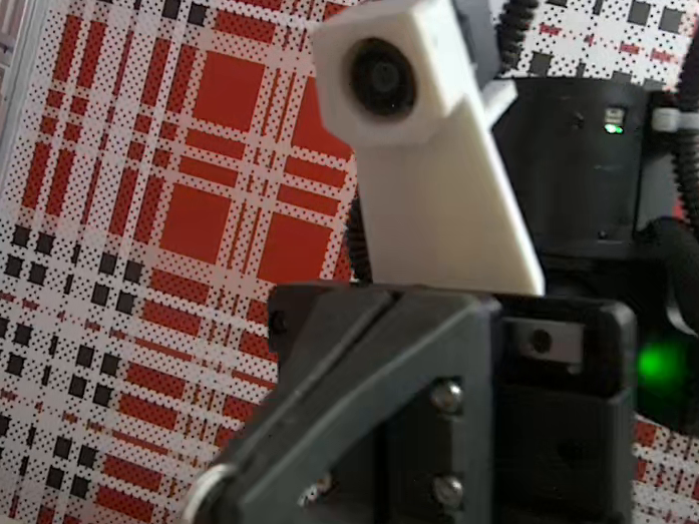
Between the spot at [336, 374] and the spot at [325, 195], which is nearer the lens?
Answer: the spot at [336, 374]
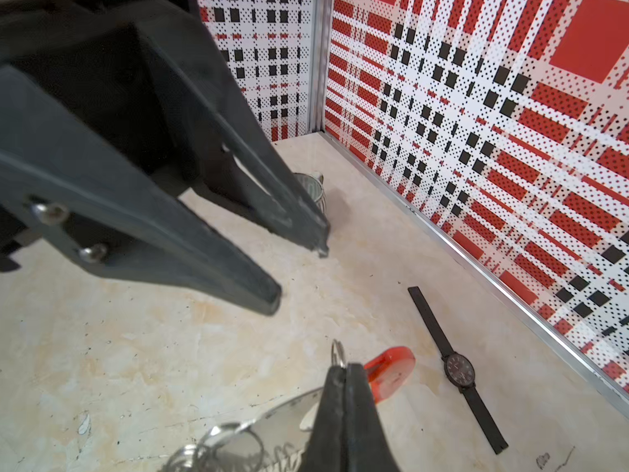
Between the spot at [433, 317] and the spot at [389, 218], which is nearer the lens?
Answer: the spot at [433, 317]
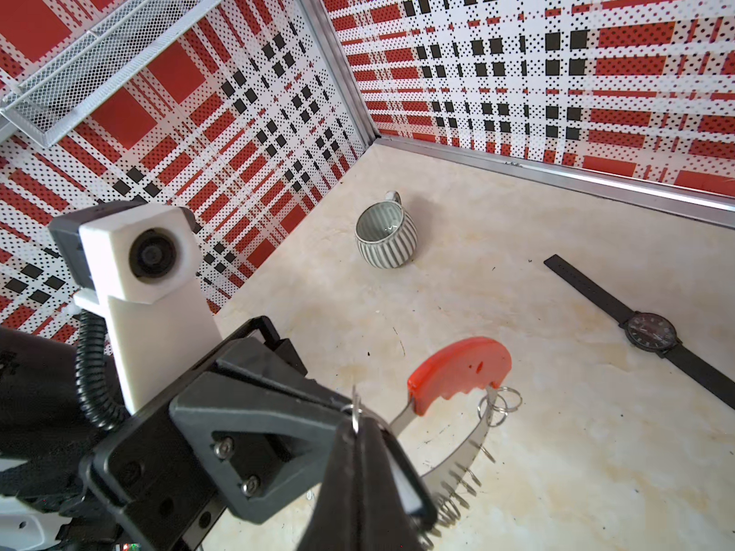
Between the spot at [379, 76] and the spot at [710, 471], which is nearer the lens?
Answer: the spot at [710, 471]
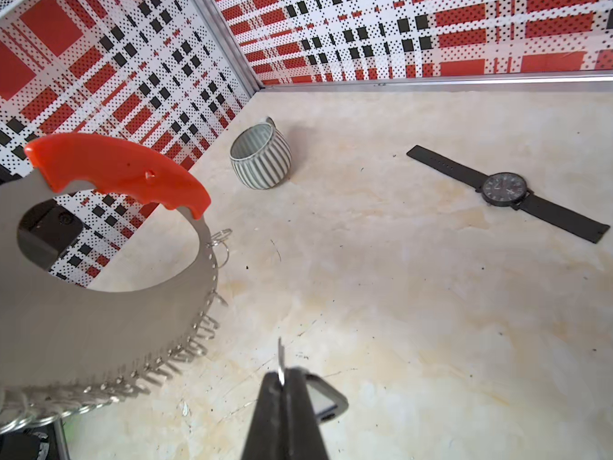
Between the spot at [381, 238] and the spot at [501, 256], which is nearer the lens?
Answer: the spot at [501, 256]
